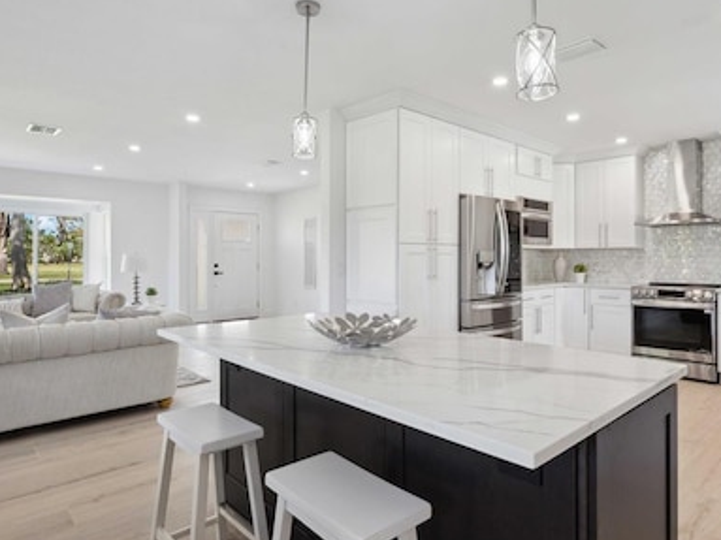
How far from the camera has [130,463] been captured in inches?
122

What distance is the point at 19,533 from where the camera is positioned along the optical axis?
2.36 meters

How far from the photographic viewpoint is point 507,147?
4761mm

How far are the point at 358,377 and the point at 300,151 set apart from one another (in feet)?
4.62

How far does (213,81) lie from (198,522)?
114 inches

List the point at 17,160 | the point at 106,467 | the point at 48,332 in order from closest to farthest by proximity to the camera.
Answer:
the point at 106,467, the point at 48,332, the point at 17,160

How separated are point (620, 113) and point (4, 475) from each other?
5062mm

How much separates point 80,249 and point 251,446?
7.64m

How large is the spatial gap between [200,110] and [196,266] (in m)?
5.03

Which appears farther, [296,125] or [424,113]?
[424,113]

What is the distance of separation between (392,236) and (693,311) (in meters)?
3.13

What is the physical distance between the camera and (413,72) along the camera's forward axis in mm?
3253

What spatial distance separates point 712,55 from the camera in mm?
2858

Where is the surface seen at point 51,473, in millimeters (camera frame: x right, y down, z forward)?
(-1766, 1166, 2997)

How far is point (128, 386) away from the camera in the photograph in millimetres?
3962

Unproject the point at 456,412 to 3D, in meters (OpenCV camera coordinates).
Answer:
(0.21, 0.31, 1.09)

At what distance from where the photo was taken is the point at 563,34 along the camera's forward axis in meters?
2.63

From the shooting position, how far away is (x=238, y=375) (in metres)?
2.36

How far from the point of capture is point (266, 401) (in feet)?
7.07

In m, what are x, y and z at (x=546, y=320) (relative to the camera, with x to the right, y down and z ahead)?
(2.03, 0.55, 5.26)

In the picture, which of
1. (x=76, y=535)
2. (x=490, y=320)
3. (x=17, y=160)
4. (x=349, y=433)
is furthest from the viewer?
(x=17, y=160)

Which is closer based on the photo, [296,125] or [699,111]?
[296,125]

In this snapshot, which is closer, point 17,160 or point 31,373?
point 31,373
